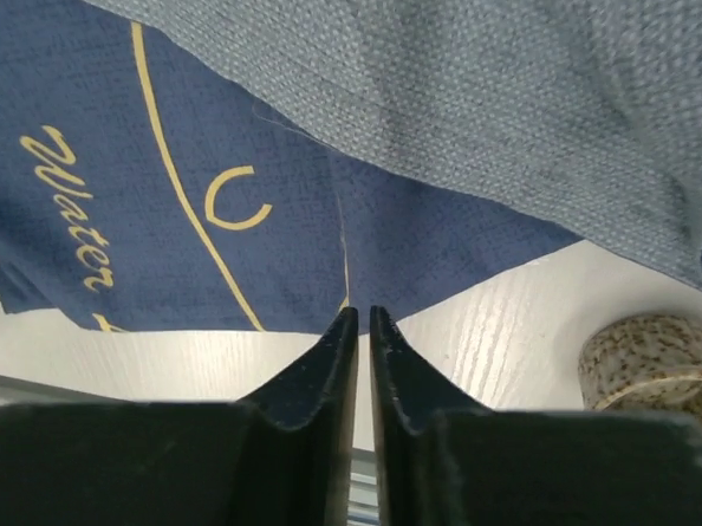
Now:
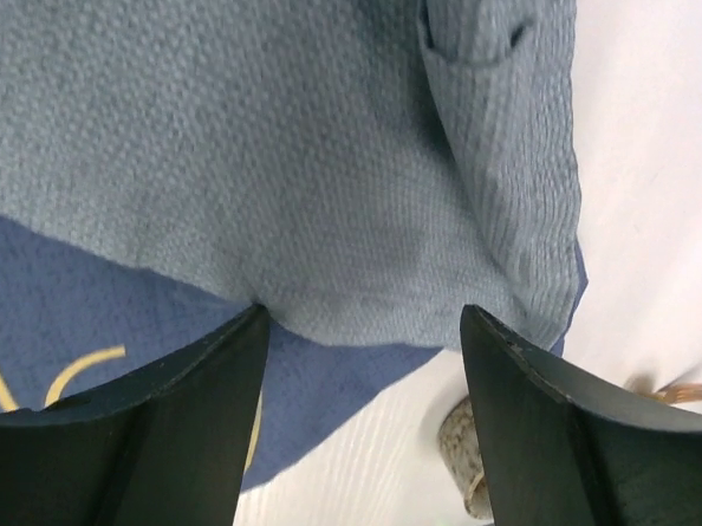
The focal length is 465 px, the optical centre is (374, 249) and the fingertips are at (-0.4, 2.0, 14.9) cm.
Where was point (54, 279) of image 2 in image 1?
[198, 92]
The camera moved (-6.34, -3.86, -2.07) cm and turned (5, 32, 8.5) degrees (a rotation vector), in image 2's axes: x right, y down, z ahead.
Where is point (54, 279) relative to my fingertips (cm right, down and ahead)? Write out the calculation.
Match in image 1: (198, 92)
Lens distortion: small
Corrected for the turn = (198, 92) rotated by (-5, -32, -8.5) degrees = (-258, 131)
Disparity in x = -258 - 54 = -312 px
Pixels from centre = -258 - 374 = -632 px
Depth = (focal length * move right - pixels from centre * move ahead) / disparity = (465 * (-6.34) - (-632) * (-2.07)) / (-312) = (-2948.1 - 1308.24) / (-312) = -4256.34 / (-312) = 13.6 cm
Right of the camera ~ -9.5 cm
Down from the camera ~ 0.9 cm
Offset = (right, down, depth) - fingertips = (-9.5, 0.9, 13.6) - (-0.4, 2.0, 14.9) = (-9.1, -1.1, -1.3) cm
Between the fingers? no
